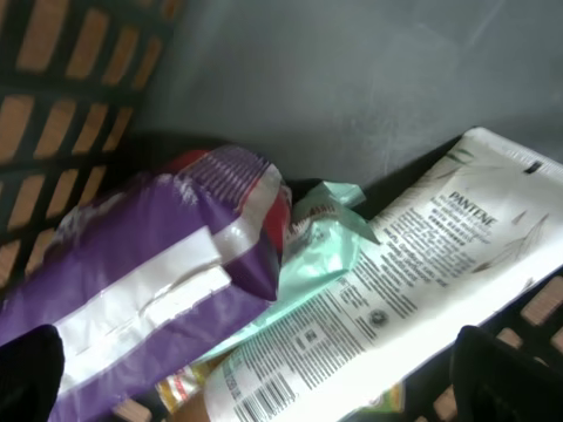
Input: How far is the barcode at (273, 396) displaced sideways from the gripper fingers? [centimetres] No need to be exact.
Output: From here, 1cm to the right.
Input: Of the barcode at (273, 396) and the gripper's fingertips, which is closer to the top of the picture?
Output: The gripper's fingertips are nearer the top of the picture than the barcode at (273, 396).
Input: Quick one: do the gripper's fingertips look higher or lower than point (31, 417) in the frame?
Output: In the frame, the gripper's fingertips appear higher than point (31, 417).
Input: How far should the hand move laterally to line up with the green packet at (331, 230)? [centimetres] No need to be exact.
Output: For the green packet at (331, 230): 3cm to the right.
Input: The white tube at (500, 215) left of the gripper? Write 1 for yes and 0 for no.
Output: 0
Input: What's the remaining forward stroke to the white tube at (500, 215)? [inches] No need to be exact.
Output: 3in in the pointing direction.
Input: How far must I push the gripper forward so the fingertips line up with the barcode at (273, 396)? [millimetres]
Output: Approx. 40mm.
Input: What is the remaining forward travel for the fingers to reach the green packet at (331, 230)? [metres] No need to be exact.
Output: 0.06m or so.
